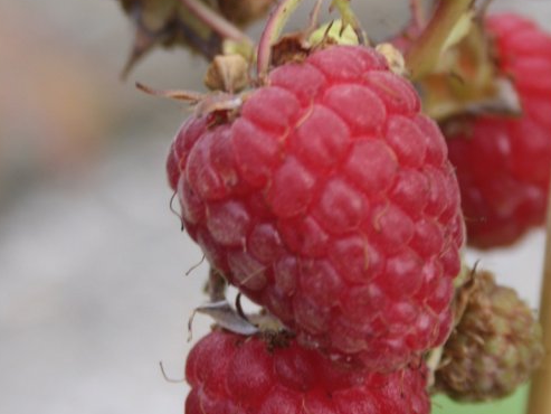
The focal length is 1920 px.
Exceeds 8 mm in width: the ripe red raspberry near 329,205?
yes
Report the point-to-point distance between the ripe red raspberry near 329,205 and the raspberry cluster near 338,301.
About 7 mm apart.
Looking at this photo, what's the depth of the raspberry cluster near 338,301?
Around 144 mm.
